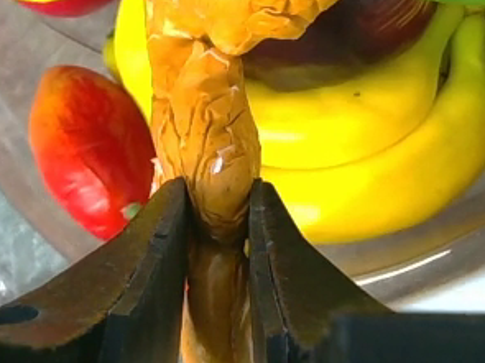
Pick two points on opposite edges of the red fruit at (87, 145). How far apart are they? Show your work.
True span ≈ 4.9 cm
Edges: (47, 186), (133, 101)
Span in pixels = sqrt((133 - 47)^2 + (186 - 101)^2) = 121 px
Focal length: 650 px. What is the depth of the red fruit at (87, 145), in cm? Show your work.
Depth = focal length * true span / span in pixels = 650 * 4.9 / 121 = 26.3 cm
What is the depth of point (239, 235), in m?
0.138
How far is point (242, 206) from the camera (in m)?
0.137
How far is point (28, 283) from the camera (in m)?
0.464
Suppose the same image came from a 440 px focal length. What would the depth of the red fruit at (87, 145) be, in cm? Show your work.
Depth = focal length * true span / span in pixels = 440 * 4.9 / 121 = 17.8 cm
